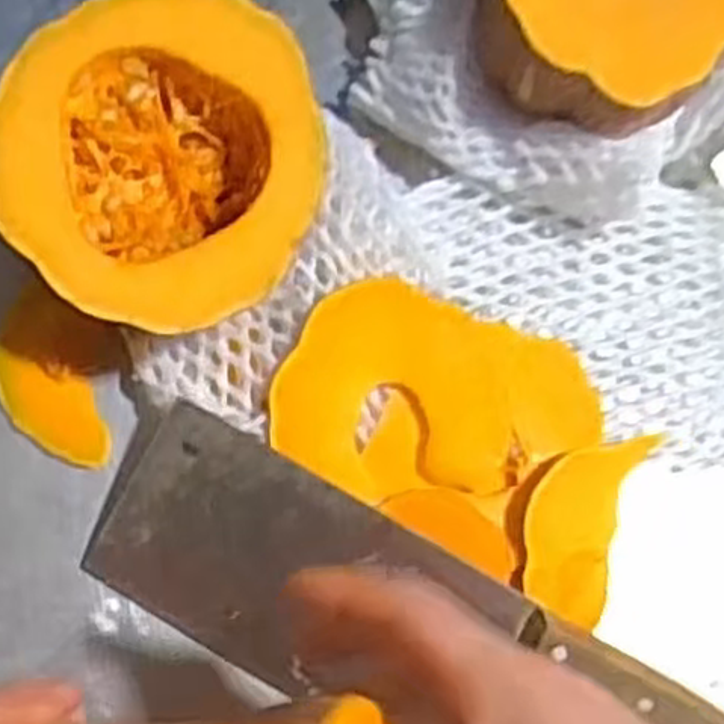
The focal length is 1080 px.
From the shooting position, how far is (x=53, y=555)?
467 mm

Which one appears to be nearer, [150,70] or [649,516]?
[150,70]

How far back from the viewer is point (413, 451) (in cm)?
48.8

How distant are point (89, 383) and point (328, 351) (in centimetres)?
10.8

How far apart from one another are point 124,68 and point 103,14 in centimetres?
2.3

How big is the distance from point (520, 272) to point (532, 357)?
4.7cm

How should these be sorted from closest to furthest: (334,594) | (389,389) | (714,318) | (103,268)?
(334,594), (103,268), (389,389), (714,318)

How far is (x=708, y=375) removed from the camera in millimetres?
541

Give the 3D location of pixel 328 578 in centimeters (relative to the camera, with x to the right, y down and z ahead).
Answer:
(-1.0, 6.8, 33.6)

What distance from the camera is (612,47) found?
0.492m

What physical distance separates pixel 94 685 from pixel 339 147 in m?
0.264

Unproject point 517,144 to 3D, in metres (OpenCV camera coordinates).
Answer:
(0.067, -0.094, 0.517)

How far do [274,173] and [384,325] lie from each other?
0.084 meters

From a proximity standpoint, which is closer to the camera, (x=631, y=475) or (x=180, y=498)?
(x=180, y=498)

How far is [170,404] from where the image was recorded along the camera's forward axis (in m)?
0.468

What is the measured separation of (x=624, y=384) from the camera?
0.534m

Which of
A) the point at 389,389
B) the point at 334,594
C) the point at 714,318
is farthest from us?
the point at 714,318

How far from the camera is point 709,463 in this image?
52.9 centimetres

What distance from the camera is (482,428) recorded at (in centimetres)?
49.7

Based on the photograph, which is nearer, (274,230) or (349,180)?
(274,230)

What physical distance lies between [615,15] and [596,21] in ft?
0.038

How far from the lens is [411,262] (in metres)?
0.502

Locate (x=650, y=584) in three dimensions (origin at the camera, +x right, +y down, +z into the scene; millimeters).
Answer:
(134, 105, 513)
